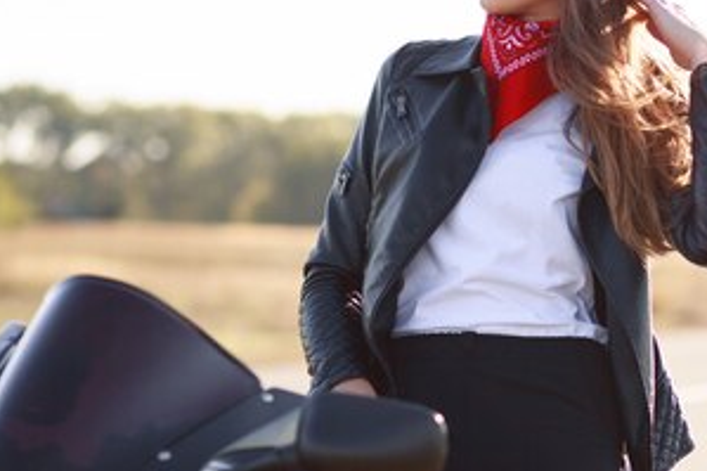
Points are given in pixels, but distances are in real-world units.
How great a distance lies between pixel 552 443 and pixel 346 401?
0.91 metres

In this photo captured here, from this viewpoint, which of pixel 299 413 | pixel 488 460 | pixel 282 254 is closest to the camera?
pixel 299 413

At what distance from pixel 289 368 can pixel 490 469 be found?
46.6ft

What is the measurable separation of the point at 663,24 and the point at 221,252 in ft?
189

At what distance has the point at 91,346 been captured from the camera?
2.35m

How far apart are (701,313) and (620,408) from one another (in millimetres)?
25758

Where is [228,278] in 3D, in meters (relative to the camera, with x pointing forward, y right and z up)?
(39.51, -2.51, -0.85)

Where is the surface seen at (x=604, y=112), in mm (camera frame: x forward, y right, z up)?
(3124, 398, 195)

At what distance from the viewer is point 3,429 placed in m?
2.29

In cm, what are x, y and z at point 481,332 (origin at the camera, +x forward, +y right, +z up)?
(311, 20, -15)

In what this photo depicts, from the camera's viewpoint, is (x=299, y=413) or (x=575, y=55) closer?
(x=299, y=413)

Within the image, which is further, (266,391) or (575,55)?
(575,55)

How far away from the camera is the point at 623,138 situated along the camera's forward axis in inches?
123

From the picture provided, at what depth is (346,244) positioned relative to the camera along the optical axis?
3.35 m

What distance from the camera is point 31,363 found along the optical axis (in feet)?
7.72

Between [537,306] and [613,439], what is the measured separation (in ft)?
0.81

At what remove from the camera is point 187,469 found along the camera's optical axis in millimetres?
2313

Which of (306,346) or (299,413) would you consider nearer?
(299,413)

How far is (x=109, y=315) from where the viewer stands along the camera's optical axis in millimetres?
2375

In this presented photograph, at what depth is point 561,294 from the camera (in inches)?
124

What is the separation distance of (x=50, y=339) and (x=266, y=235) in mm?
76430

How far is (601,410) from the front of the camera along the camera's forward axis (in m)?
3.12

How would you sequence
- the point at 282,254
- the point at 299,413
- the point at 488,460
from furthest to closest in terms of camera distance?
the point at 282,254
the point at 488,460
the point at 299,413
